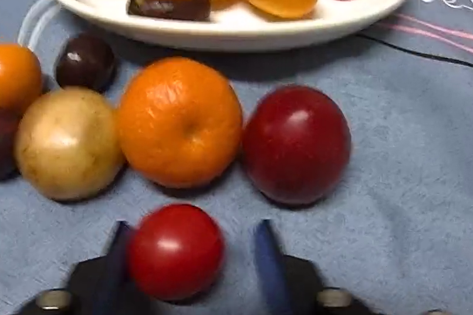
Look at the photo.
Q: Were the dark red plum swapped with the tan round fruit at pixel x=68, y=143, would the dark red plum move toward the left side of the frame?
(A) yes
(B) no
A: (A)
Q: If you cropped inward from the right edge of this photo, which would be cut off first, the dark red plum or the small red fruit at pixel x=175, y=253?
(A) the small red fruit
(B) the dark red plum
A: (B)
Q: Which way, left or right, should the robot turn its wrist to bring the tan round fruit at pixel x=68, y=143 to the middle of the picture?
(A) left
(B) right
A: (A)
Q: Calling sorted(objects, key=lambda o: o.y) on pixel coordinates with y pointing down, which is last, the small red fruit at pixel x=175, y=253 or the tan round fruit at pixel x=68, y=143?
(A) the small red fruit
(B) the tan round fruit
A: (A)
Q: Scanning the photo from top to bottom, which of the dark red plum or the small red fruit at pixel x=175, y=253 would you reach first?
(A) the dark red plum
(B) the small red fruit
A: (A)
